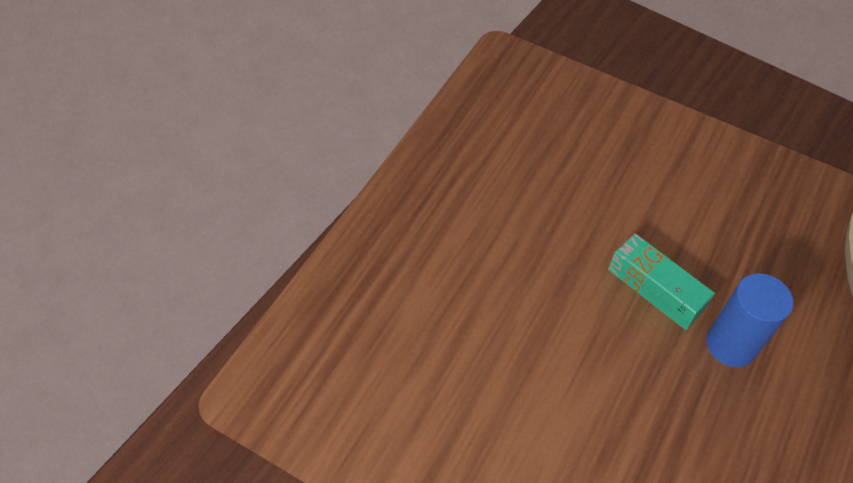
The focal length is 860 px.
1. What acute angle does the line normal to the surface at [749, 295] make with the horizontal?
about 90 degrees
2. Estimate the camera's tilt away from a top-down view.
about 34 degrees
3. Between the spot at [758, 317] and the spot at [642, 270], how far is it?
about 7.6 centimeters
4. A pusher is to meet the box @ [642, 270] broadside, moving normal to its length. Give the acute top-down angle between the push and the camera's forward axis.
about 45 degrees
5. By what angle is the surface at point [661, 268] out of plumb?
about 90 degrees
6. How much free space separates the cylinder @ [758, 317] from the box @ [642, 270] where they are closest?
about 0.9 centimeters
